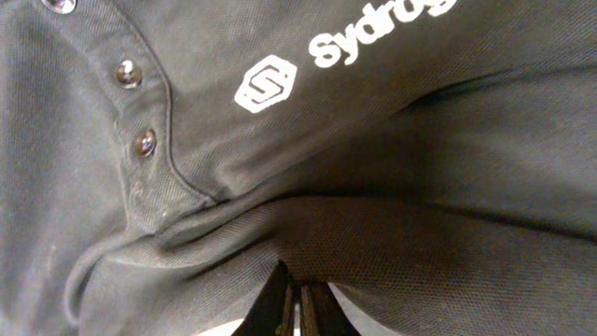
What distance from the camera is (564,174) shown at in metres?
0.10

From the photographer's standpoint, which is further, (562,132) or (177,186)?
(177,186)

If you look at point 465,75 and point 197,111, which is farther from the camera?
point 197,111

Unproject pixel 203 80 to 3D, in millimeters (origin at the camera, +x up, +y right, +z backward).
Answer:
(34, -36, -118)

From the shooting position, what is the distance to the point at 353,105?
10.7cm

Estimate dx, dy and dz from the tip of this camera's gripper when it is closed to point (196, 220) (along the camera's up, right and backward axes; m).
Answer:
(0.013, -0.041, -0.029)

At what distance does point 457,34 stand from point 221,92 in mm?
84

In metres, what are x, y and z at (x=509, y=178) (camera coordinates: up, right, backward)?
(-0.004, 0.073, -0.102)

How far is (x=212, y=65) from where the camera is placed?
0.12m

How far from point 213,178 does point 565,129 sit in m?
0.12

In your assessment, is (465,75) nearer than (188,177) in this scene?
Yes

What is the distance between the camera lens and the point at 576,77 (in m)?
0.09

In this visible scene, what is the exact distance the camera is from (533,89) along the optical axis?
0.10 metres

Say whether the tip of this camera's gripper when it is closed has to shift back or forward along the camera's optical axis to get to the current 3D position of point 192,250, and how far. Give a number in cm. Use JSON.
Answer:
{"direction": "forward", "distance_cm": 2.8}

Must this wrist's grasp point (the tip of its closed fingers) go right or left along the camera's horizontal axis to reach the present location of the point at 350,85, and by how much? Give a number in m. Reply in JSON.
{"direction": "right", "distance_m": 0.019}

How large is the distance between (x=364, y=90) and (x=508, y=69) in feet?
0.15

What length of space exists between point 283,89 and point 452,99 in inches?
2.35

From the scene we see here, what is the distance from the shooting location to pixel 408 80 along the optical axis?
102 mm

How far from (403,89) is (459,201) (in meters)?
0.04

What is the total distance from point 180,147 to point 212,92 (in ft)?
0.08

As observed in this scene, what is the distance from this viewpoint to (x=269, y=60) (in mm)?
110

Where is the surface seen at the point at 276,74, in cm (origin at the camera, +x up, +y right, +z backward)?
(3.4, -0.7, -11.0)

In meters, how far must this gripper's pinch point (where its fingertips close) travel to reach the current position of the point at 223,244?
0.04

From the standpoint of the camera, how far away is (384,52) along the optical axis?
101mm

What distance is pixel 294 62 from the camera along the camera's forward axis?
10.8 cm
